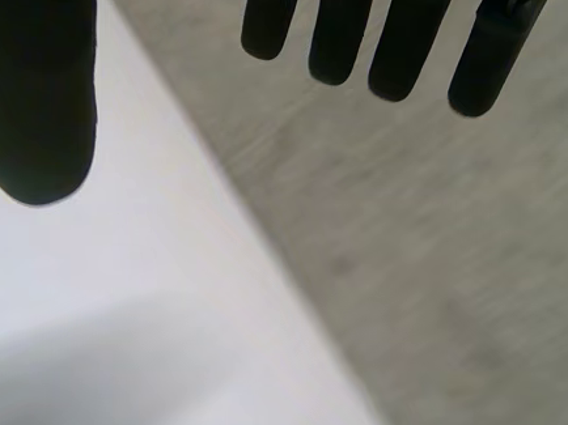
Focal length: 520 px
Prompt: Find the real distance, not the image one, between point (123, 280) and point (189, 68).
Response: approx. 0.424 m

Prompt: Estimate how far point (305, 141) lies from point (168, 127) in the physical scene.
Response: approx. 0.189 m

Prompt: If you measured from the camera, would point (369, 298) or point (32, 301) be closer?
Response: point (32, 301)

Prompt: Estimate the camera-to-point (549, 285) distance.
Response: approx. 0.583 m

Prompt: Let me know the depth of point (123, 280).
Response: approx. 0.445 m

